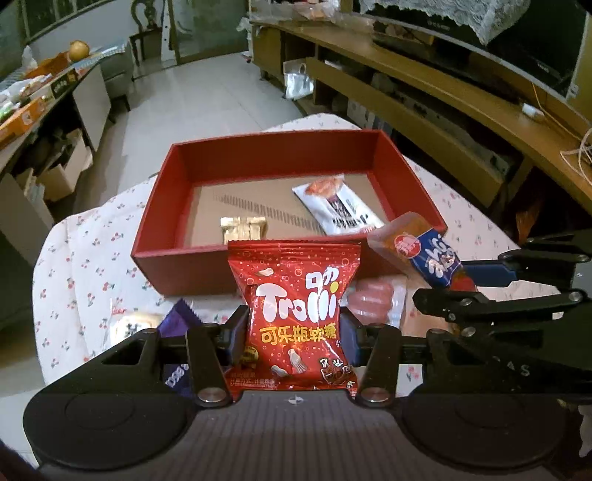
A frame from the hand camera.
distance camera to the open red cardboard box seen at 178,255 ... 210 mm.
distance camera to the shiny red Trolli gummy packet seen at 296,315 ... 142 mm.
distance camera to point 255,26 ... 1134 mm.
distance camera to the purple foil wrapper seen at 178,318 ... 202 mm.
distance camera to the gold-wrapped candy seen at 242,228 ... 301 mm.
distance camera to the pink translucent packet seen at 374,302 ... 250 mm.
